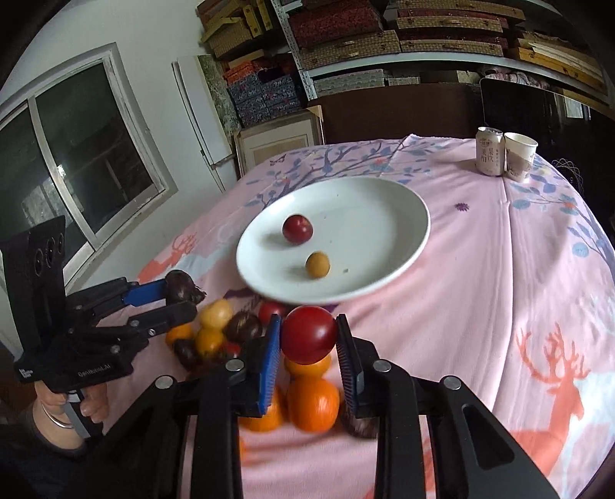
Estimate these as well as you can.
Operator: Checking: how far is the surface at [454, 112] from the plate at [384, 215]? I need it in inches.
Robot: about 39 inches
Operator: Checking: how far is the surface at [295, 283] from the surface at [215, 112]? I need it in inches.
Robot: about 63 inches
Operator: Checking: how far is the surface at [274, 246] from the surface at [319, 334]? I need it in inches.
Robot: about 10 inches
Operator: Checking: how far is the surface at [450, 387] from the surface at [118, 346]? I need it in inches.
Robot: about 7 inches
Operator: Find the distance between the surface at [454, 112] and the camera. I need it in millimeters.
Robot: about 808 millimeters
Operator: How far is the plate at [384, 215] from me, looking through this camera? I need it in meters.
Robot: about 0.32 meters
